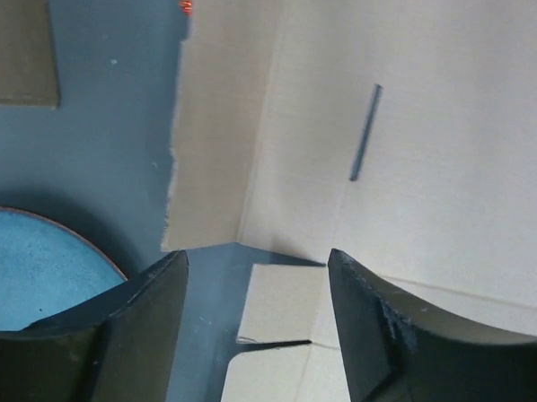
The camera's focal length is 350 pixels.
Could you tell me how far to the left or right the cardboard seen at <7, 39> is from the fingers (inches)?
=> Left: 5.2 inches
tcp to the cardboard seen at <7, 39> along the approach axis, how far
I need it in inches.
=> Approx. 4.1 inches
